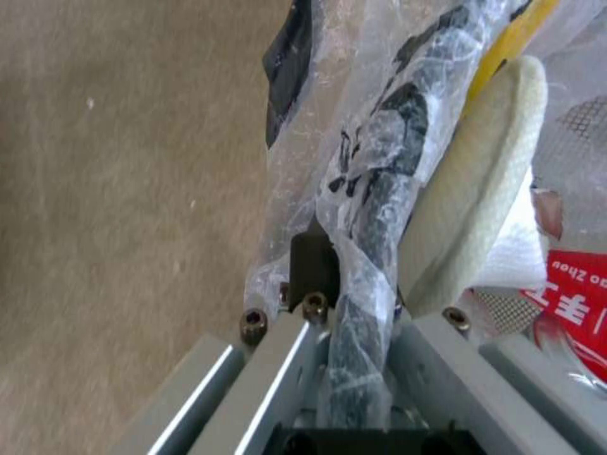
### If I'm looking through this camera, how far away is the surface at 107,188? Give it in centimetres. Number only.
48.5

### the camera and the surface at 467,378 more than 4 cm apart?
yes

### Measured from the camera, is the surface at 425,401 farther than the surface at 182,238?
no

